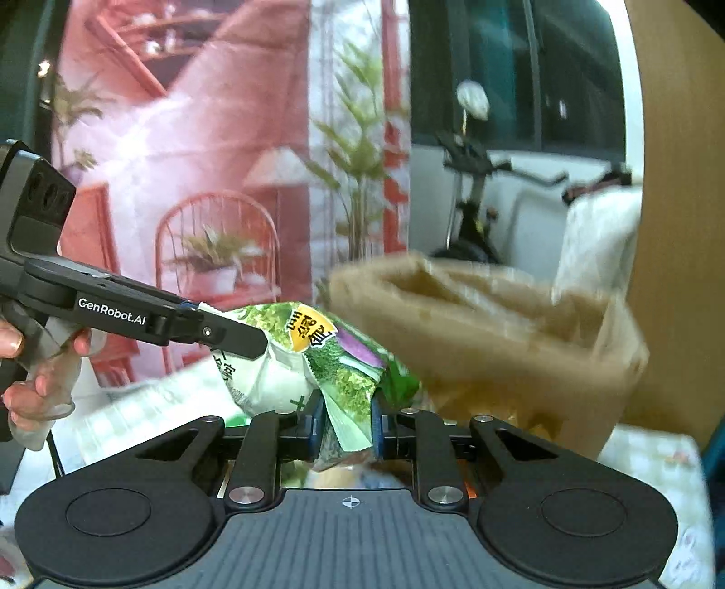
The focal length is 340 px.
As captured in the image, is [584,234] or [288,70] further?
[288,70]

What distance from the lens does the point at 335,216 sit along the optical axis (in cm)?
114.7

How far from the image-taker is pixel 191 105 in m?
0.798

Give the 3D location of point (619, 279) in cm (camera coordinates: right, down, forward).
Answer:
(65.4, -9.3, 63.0)

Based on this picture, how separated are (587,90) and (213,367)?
5.673 ft

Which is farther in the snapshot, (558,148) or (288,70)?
(558,148)

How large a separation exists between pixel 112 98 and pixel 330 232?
900 millimetres

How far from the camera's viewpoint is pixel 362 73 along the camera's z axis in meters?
0.963

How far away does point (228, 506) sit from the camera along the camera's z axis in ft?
0.174

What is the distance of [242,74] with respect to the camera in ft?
2.681

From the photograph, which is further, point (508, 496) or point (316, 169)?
point (316, 169)

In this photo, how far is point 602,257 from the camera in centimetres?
63.5

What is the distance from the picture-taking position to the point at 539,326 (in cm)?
38.8

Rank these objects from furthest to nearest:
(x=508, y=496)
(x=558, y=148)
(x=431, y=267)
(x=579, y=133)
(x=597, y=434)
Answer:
(x=558, y=148) > (x=579, y=133) > (x=431, y=267) > (x=597, y=434) > (x=508, y=496)

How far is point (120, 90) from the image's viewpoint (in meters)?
0.671

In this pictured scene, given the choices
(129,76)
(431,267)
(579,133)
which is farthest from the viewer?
(579,133)

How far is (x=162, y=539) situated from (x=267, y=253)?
111.9cm

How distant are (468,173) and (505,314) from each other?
0.770 meters

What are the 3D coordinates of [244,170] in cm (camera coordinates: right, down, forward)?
(-33.2, -46.2, 95.8)

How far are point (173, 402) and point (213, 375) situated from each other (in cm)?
10.2

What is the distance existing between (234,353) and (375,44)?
4.185 ft

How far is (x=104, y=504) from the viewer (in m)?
0.044

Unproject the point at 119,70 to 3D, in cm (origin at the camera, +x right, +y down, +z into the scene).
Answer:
(-70.9, -75.9, 63.8)
